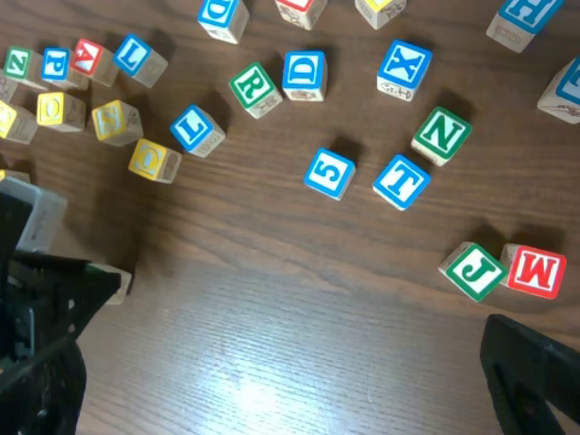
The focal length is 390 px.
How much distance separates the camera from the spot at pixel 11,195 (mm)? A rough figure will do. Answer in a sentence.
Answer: That's 240 millimetres.
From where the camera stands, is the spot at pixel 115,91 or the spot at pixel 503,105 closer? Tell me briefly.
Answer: The spot at pixel 503,105, it seems.
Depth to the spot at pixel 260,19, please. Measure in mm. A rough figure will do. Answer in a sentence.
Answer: I'd estimate 347 millimetres.
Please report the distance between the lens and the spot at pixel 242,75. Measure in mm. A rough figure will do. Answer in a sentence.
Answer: Its depth is about 317 millimetres.
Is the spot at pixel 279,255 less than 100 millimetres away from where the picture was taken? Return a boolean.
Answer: False
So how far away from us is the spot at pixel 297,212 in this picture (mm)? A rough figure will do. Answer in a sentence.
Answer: It's about 335 millimetres away.
